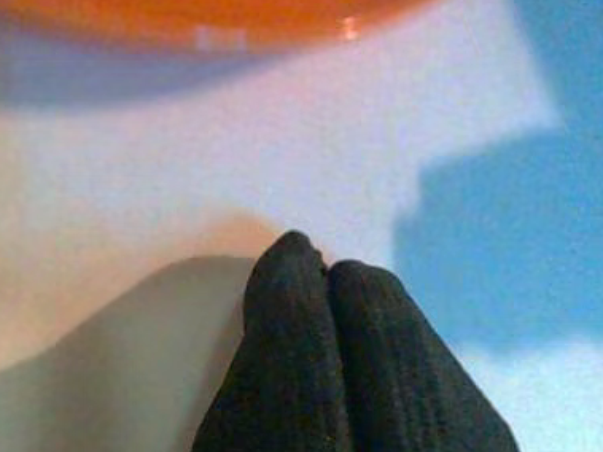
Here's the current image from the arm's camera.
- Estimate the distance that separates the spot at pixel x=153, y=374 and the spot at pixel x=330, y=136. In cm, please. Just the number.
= 5.6
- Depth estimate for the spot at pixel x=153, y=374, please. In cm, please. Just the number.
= 9.3
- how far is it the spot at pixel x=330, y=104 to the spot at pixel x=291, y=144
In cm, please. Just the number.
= 1.3
